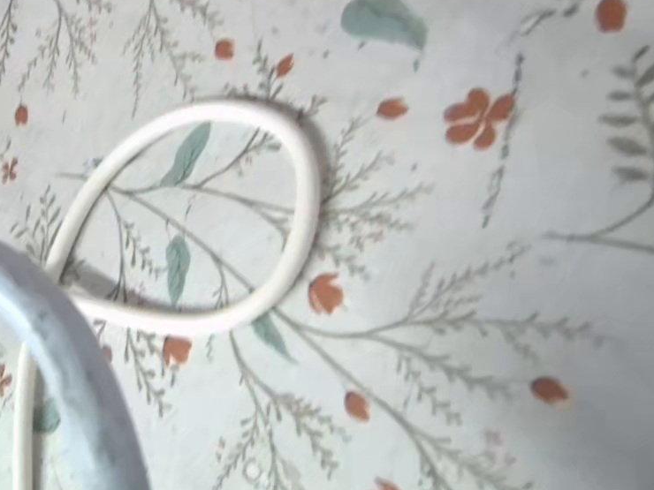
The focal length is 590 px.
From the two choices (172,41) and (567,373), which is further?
(172,41)

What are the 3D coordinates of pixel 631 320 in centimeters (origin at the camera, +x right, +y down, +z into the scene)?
(6.5, 1.6, 16.1)

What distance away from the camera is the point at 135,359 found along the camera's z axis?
0.202 metres

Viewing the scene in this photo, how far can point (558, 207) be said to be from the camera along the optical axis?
0.172 metres

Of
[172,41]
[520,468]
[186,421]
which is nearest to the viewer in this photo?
[520,468]

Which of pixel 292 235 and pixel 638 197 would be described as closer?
pixel 638 197

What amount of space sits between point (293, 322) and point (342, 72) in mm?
78

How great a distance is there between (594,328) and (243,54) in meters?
0.136

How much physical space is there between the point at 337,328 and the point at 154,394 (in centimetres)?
6.7

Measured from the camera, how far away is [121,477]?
0.219ft

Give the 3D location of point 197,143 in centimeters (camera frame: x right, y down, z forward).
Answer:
(-4.8, -3.6, 21.8)

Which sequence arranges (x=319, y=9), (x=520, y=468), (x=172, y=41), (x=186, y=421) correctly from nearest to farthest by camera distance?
(x=520, y=468) < (x=186, y=421) < (x=319, y=9) < (x=172, y=41)

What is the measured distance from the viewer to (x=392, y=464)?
16.7 centimetres

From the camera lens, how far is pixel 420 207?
18.4 centimetres

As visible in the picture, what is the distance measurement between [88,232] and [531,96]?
0.155 meters

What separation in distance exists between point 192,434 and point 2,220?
139mm

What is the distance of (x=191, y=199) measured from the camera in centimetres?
21.2

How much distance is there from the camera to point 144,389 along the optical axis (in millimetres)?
197

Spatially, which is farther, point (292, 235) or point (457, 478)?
point (292, 235)

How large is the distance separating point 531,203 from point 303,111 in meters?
0.073

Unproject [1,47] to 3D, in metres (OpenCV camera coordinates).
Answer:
(-0.169, -0.099, 0.281)

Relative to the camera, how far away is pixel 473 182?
7.14 inches

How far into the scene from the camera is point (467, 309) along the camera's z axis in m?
0.172
